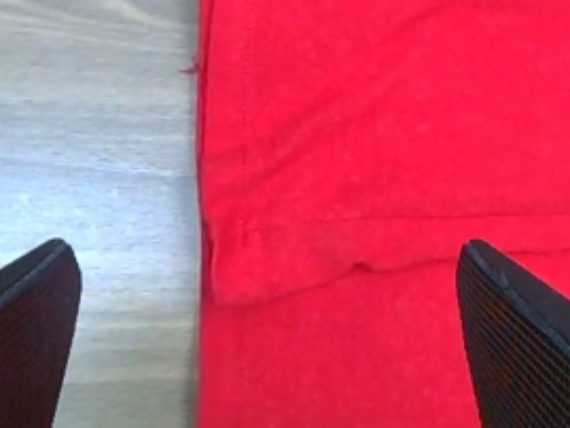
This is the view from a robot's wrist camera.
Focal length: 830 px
Tell me how far it is between the spot at pixel <157, 268> and the spot at pixel <301, 212>. I need it in millimeters. Answer in JSON. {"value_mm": 51}
In the actual world, the spot at pixel <280, 401> is how far from the spot at pixel <147, 223>? I need it in millimeters. Answer in JSON. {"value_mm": 73}
What's the depth to the spot at pixel <301, 212>? I need it in millimeters. Answer in JSON. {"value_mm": 280}
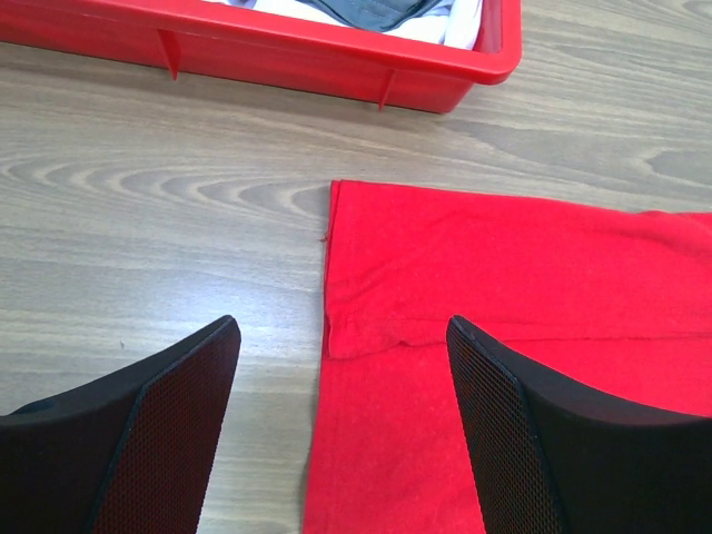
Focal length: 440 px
Tell me how far it is between the spot at pixel <67, 457> and the spot at pixel <537, 251>. I need it in millimeters. Answer in JSON. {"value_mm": 319}
In the actual world, the spot at pixel <79, 476> is how far from the spot at pixel <323, 236>? I need it in millimeters. Answer in JSON. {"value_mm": 245}
What's the depth to the spot at pixel <263, 112>? I need it in millimeters. Answer in JSON. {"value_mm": 314}
